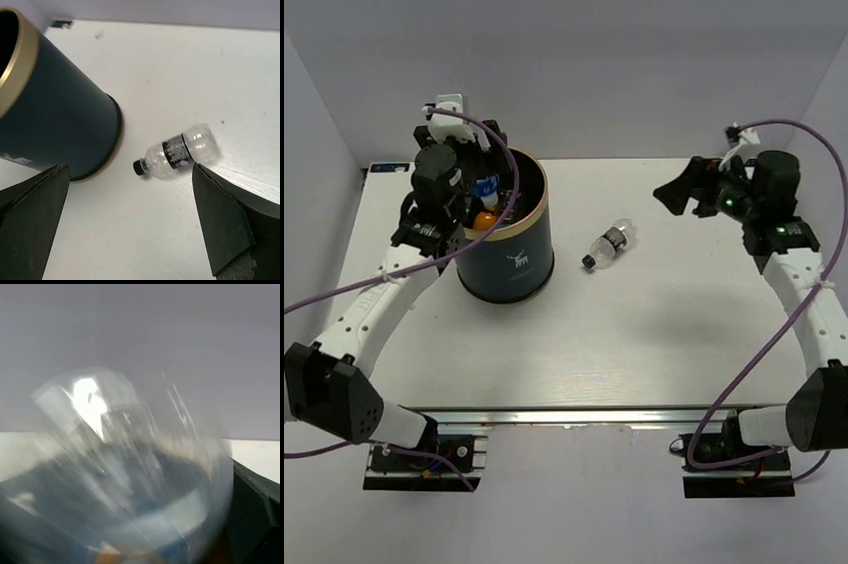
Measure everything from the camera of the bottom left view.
The range from the camera to the surface at [224, 438] is 648mm.
The estimated distance from the surface at [200, 358] to the surface at [250, 507] is 419mm.
Depth comparison of the surface at [15, 419] and the surface at [119, 323]: the farther is the surface at [15, 419].
